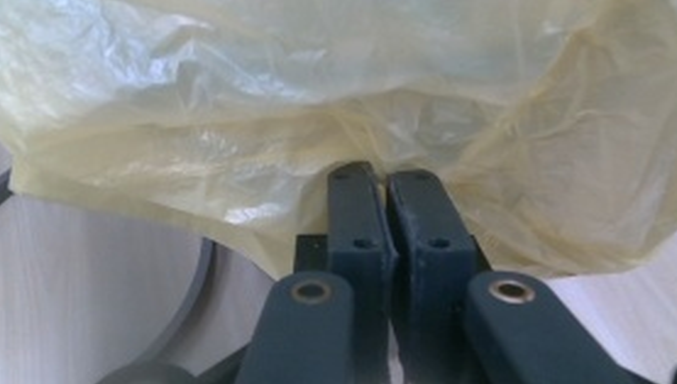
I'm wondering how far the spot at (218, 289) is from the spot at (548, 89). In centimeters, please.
Best guess: 28.9 centimeters.

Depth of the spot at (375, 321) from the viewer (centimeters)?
Close to 7.9 centimeters.

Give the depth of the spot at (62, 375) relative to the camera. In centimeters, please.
33.0 centimeters, roughly.

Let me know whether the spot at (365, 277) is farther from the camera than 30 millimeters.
Yes.

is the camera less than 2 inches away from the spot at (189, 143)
No.

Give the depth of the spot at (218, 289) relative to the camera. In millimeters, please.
About 350 millimeters.

